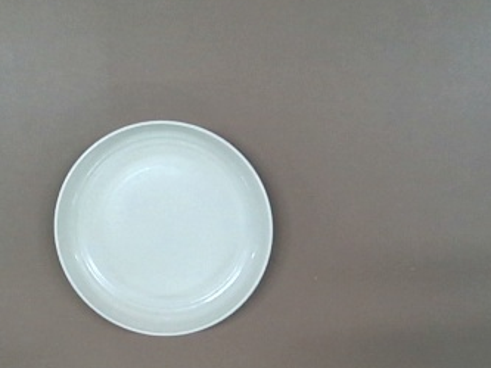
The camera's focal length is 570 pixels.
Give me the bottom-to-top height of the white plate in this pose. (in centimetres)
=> It stands 2.0 centimetres high.
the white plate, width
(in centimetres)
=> About 19.7 centimetres.
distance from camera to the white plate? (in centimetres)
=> The camera is 53.9 centimetres from the white plate.
